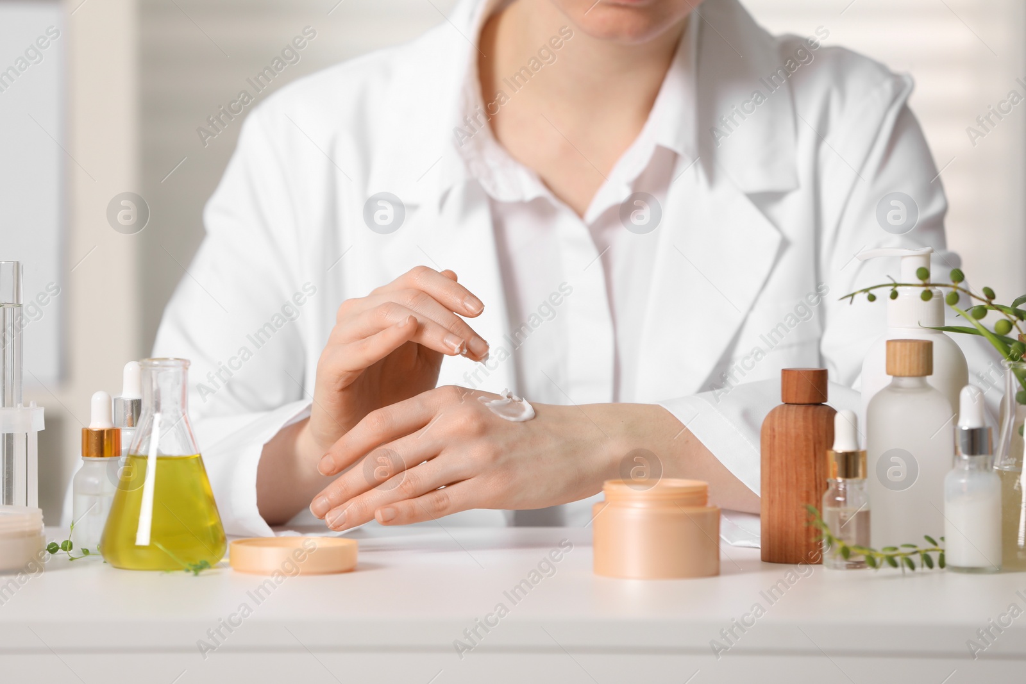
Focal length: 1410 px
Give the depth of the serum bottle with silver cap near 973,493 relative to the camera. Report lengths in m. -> 0.710 metres
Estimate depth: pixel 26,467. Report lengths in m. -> 0.784 metres
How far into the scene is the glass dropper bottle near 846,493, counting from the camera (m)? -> 0.727 metres
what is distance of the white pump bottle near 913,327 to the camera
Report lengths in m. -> 0.776 metres
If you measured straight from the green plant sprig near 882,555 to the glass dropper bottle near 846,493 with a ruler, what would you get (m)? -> 0.036 metres
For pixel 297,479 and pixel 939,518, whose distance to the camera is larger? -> pixel 297,479
